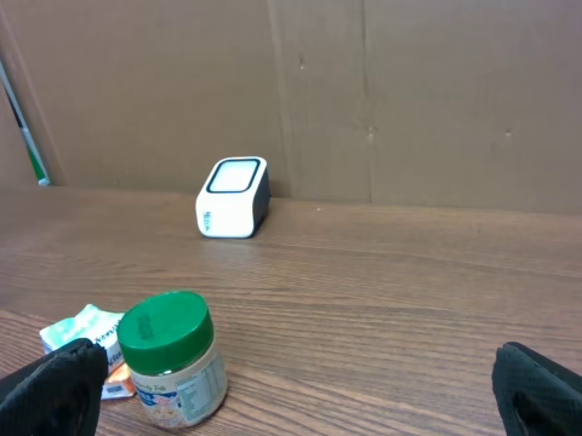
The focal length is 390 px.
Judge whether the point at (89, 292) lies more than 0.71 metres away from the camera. no
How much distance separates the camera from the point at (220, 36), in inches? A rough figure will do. 25 inches
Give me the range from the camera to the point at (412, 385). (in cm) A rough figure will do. 31 centimetres
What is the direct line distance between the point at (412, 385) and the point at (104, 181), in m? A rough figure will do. 0.85 metres
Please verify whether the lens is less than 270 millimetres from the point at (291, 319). no
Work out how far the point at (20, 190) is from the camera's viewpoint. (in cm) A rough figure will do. 96 centimetres
